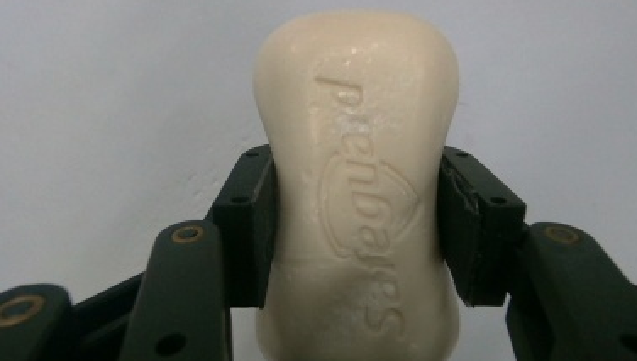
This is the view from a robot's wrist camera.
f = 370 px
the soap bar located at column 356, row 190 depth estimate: 0.086 m
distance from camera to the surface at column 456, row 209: 0.087 m
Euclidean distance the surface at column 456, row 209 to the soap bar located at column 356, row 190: 0.024 m
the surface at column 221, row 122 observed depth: 0.159 m
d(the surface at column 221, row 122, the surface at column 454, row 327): 0.118 m
